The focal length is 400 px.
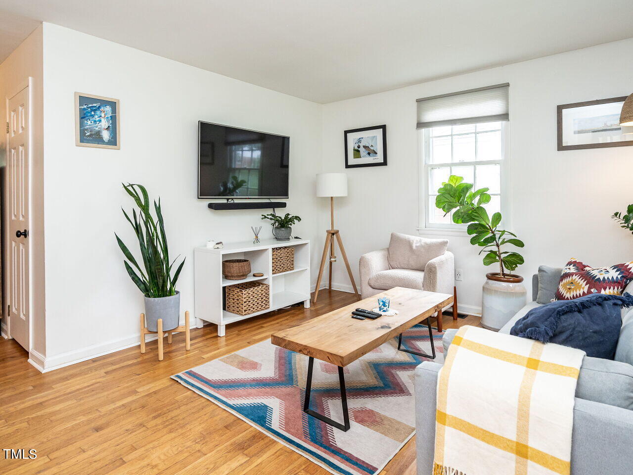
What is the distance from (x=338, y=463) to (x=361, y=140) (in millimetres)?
3758

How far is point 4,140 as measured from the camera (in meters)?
3.39

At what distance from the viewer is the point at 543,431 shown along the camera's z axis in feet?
3.60

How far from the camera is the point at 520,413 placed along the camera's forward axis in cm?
113

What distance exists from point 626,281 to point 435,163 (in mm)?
2262

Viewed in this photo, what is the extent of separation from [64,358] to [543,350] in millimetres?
3010

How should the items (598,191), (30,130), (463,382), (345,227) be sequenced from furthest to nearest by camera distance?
1. (345,227)
2. (598,191)
3. (30,130)
4. (463,382)

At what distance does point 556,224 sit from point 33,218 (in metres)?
4.22

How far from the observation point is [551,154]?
11.6 ft

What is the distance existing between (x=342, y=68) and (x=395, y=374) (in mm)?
2744

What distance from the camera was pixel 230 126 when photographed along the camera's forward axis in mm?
3803

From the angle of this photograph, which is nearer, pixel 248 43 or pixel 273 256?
pixel 248 43

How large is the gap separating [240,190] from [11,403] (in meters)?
2.42

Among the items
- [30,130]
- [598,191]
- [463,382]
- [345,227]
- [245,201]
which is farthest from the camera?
[345,227]

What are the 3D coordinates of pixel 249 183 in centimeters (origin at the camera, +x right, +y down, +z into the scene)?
(-68, -55, 409)

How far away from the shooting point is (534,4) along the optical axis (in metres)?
2.57

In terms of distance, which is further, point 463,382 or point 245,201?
point 245,201

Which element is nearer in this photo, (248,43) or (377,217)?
(248,43)

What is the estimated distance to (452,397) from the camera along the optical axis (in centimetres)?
125

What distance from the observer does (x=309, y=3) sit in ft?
8.27

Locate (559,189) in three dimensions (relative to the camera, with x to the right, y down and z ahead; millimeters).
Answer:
(2139, -425, 3521)

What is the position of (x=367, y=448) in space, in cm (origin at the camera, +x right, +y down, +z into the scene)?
(24, 98, 186)

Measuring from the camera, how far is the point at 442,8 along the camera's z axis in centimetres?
262
